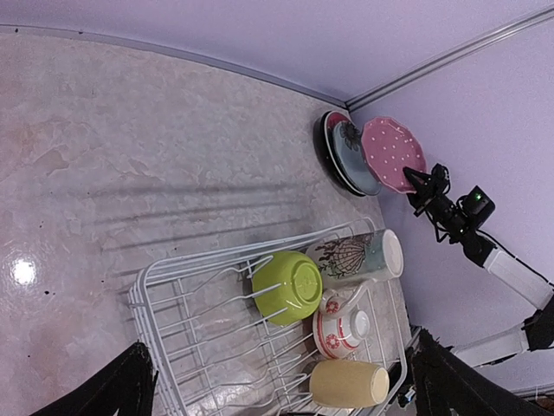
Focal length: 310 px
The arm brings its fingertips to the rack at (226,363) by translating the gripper 0.07 meters to the left, 0.25 meters down and 0.17 meters forward.
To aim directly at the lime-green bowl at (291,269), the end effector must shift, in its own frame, down.
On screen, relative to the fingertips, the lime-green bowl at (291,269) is higher.
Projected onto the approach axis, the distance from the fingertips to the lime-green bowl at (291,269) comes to 0.26 meters.
